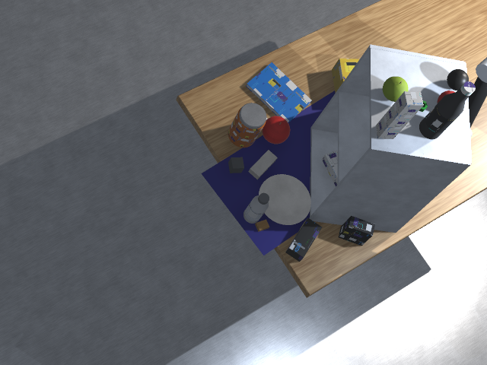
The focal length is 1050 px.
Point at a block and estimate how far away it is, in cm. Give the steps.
Pixel: (262, 164)
Opposite edges: (252, 175), (272, 153)
Apparent size = √((272 − 252)² + (175 − 153)²) = 30 px
Actual size ≈ 9.3 cm
Distance from the camera = focal length × actual size ÷ apparent size = 1050 × 9.3 ÷ 30 = 325.5 cm
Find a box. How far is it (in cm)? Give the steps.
Pixel: (356, 230)
Opposite edges: (342, 225), (371, 236)
Apparent size = √((371 − 342)² + (236 − 225)²) = 31 px
Actual size ≈ 9.1 cm
Distance from the camera = focal length × actual size ÷ apparent size = 1050 × 9.1 ÷ 31 = 308.2 cm
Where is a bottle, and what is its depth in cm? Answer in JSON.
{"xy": [256, 208], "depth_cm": 294.3}
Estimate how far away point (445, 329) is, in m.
3.91
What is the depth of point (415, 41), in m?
3.45
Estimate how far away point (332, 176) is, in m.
3.14
